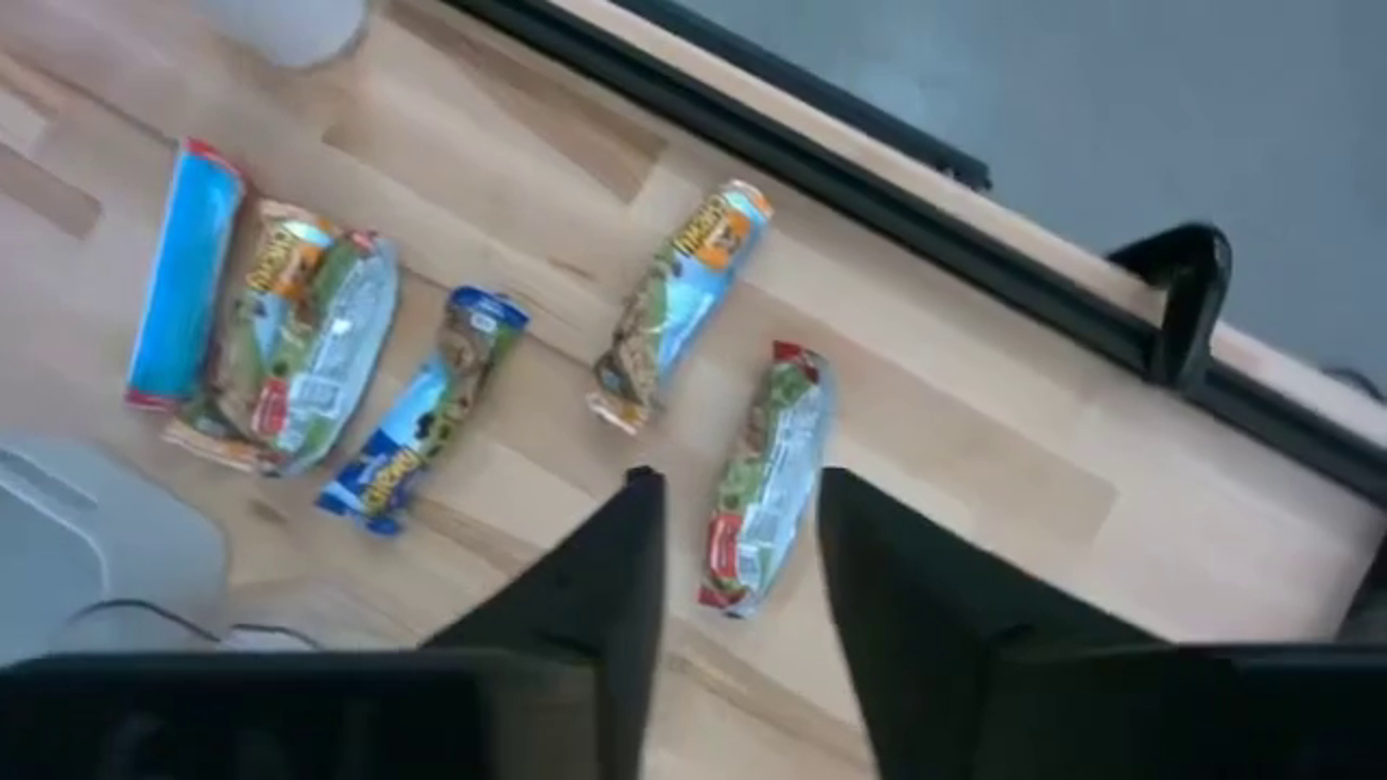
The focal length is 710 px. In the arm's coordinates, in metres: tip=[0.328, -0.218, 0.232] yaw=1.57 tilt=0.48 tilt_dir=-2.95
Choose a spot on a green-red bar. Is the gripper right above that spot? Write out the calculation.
Green-red bar: pixel (763, 477)
Going straight down, the gripper lands at: (759, 477)
Offset right in the picture ≈ 0.002 m
Offset up in the picture ≈ 0.000 m
Picture right, in the arm's axes = (cos(yaw), sin(yaw)) = (cos(1.57), sin(1.57)) = (0.001, 1.000)
Picture up, in the arm's axes = (-sin(yaw), cos(yaw)) = (-1.000, 0.001)
Move = offset right × picture right + offset up × picture up = 0.002 × (0.001, 1.000) + 0.000 × (-1.000, 0.001) = (0.000, 0.002) m
Target = tip + move = (0.328, -0.218) + (0.000, 0.002) = (0.328, -0.216) m
Length of the move = √(0.000² + 0.002²) = 0.002 m
Lined up (within 0.02 m)? 0.002 < 0.02, so yes
